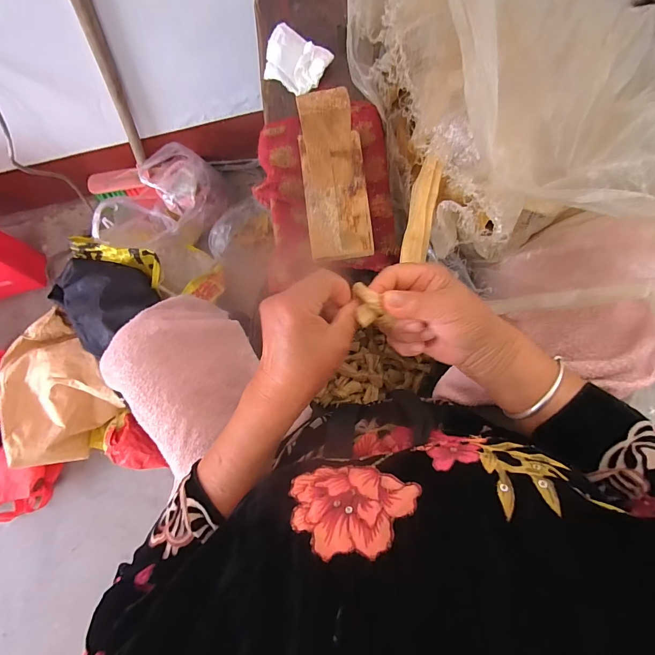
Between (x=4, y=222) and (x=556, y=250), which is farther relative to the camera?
(x=4, y=222)

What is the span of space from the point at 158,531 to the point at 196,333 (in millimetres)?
207

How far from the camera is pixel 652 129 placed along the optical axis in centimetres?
32.5

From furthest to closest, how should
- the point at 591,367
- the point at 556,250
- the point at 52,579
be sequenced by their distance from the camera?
the point at 52,579 → the point at 556,250 → the point at 591,367

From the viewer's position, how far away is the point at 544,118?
0.32m

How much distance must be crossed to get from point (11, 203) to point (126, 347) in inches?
34.60

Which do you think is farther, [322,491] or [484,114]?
[484,114]

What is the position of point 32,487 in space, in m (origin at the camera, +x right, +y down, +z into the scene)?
(-0.677, 0.368, 0.824)

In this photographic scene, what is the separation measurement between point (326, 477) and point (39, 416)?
756 millimetres

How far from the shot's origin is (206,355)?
42.6cm

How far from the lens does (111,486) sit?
914 millimetres

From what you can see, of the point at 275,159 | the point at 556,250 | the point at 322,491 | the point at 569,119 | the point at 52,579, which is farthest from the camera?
the point at 52,579

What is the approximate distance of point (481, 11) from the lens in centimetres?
30.3

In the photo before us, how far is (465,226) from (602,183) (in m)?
0.11

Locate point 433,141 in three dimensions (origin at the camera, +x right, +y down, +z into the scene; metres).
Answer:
(0.107, -0.187, 0.361)

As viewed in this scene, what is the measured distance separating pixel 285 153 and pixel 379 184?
0.396 feet

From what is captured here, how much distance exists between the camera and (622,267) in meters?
0.33

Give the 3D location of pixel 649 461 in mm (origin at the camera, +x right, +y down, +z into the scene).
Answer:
(241, 100, 268)

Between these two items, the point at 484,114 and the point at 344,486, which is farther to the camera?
the point at 484,114

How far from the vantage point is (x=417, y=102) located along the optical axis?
363mm

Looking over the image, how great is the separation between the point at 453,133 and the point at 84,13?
481 millimetres

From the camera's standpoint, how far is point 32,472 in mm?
824

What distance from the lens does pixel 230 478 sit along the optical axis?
11.43 inches
